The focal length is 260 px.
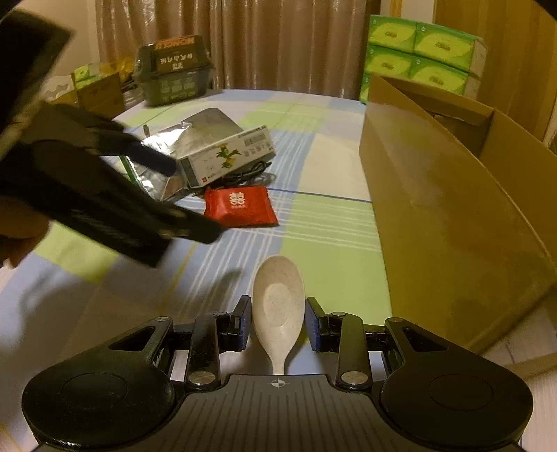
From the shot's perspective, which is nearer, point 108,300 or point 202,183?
point 108,300

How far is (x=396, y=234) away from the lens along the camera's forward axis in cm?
18.9

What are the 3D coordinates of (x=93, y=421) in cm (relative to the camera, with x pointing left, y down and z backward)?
(3.8, 3.7, -3.4)

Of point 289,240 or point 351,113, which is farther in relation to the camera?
point 351,113

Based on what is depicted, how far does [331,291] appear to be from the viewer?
197mm

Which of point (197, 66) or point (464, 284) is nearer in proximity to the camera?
point (464, 284)

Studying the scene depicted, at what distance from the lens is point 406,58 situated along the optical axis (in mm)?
406

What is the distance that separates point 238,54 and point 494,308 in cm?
159.2

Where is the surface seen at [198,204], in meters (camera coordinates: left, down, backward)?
(0.086, -0.040, -0.273)

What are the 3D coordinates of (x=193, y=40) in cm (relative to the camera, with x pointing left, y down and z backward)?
(20.3, -48.3, -46.6)

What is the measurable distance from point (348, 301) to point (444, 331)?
3.63 inches

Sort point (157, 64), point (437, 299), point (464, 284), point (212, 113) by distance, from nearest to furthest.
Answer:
point (464, 284) < point (437, 299) < point (212, 113) < point (157, 64)

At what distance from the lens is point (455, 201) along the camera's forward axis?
0.337ft

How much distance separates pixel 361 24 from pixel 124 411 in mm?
1553

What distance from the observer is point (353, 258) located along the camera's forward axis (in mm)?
221

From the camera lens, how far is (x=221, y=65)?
121.8cm

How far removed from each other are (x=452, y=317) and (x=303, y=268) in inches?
5.16

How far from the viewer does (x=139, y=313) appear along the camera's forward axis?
0.175m

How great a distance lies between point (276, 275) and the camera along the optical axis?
15.4 cm

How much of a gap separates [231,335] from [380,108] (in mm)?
255

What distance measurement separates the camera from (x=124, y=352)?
0.060 meters

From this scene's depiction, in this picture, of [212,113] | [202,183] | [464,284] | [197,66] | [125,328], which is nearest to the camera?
[464,284]

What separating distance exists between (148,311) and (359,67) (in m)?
1.491
